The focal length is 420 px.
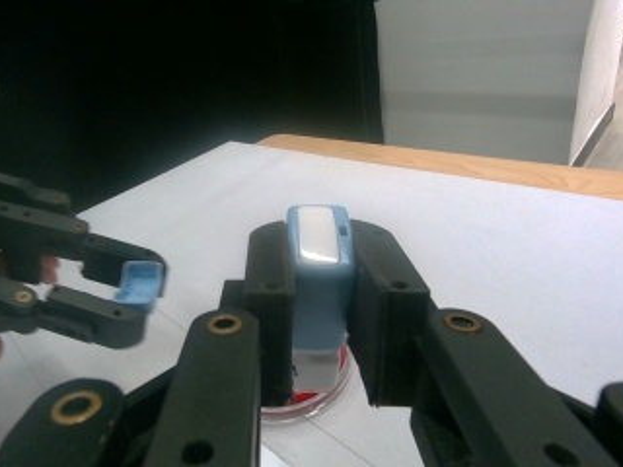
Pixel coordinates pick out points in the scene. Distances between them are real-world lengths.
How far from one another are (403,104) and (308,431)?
5.768 feet

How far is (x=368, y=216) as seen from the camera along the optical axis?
39.7 centimetres

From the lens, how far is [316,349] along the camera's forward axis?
0.10 metres

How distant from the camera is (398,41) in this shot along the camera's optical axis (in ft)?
5.54

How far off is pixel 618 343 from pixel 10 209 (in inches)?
12.48

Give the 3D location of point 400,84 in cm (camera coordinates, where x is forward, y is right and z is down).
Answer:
(177.5, 36.2, -61.5)

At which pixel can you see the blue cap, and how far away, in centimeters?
(141,283), 18.1 centimeters

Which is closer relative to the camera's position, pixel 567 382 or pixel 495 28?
pixel 567 382

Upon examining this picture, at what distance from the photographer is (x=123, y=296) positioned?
173mm

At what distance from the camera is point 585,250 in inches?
12.25

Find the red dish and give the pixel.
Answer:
(326, 388)

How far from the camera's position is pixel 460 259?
322mm

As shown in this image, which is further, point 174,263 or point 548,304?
point 174,263

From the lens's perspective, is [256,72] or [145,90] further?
[256,72]

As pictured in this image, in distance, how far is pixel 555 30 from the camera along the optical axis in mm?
1420

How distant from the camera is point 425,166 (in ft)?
1.70

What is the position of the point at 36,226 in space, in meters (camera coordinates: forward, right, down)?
(0.186, -0.128, -0.003)

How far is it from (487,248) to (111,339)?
271 millimetres

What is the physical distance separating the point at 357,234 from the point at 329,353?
29 millimetres
